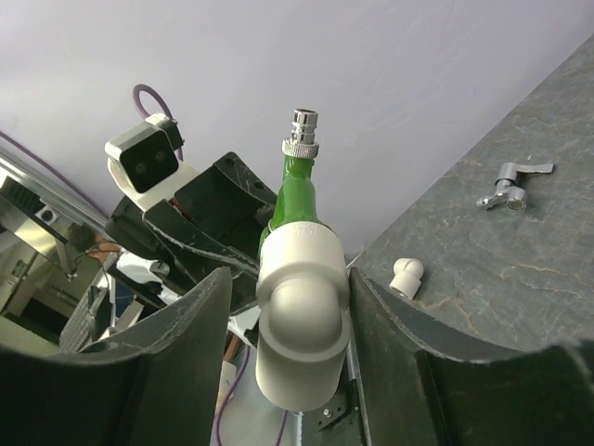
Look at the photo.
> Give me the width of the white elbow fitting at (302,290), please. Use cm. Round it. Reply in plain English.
From the image, the width of the white elbow fitting at (302,290) is estimated at 3 cm.
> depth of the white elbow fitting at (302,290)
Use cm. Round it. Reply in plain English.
Looking through the camera, the white elbow fitting at (302,290) is about 13 cm away.
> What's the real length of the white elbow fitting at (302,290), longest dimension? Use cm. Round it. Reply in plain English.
The estimate for the length of the white elbow fitting at (302,290) is 7 cm.
